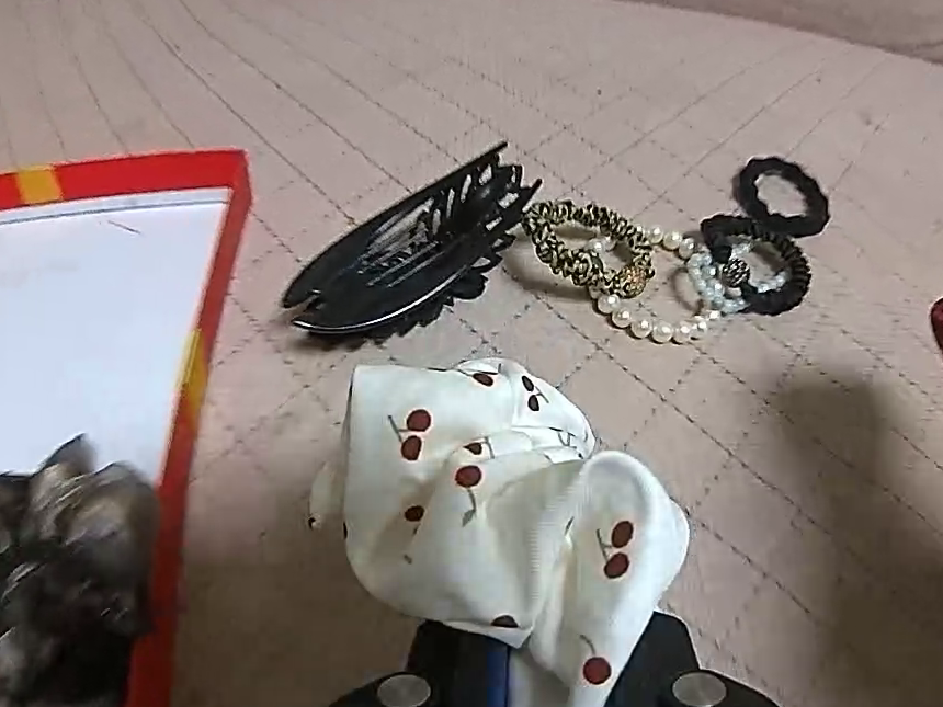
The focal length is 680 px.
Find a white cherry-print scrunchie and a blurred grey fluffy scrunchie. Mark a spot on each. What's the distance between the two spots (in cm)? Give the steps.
White cherry-print scrunchie: pixel (514, 498), depth ≈ 9.0 cm
Blurred grey fluffy scrunchie: pixel (43, 585), depth ≈ 12.9 cm
Difference across the image ≈ 12.9 cm
Depth difference = 12.9 − 9.0 = 3.9 cm
Total distance = √(difference across the image² + depth difference²) = √(12.9² + 3.9²) = 13.5 cm
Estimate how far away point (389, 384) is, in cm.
10.3
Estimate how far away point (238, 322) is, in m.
0.255
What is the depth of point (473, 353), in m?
0.263
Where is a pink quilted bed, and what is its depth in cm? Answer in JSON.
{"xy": [449, 92], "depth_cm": 37.0}
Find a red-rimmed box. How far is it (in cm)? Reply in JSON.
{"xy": [207, 333], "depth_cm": 23.2}
